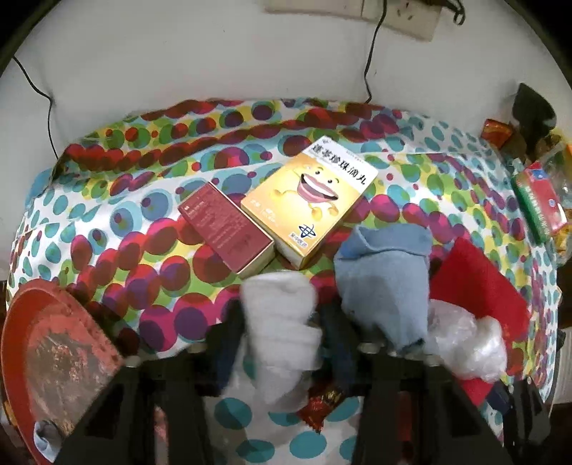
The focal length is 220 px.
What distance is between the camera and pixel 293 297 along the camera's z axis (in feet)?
0.331

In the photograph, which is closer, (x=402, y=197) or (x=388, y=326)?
(x=388, y=326)

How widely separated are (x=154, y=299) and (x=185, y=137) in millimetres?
162

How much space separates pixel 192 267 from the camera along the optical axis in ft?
0.471

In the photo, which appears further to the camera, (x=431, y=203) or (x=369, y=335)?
(x=431, y=203)

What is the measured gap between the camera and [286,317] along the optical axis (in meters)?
0.095

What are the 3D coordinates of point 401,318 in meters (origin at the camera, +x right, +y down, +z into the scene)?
(0.054, 0.033, 0.086)

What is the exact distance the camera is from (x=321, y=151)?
0.143 m

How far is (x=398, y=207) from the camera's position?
6.39 inches

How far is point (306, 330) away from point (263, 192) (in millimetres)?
82

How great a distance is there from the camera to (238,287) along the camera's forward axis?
13.9cm

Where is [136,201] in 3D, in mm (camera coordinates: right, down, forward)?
(-120, -37, 149)

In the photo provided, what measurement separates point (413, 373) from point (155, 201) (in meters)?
0.196

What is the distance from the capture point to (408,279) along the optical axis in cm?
9.9

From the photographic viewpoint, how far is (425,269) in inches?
4.28

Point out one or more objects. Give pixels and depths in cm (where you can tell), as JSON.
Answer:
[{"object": "dotted tablecloth", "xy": [118, 222], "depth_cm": 14.6}, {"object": "blue sock", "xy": [386, 279], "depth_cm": 10.1}, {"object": "maroon box", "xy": [225, 229], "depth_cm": 12.2}, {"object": "yellow box", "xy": [311, 197], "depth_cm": 12.9}, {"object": "red tray", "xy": [54, 343]}, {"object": "white sock", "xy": [282, 322], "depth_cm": 9.4}]

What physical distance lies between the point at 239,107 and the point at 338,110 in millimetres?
106

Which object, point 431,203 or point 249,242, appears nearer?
point 249,242
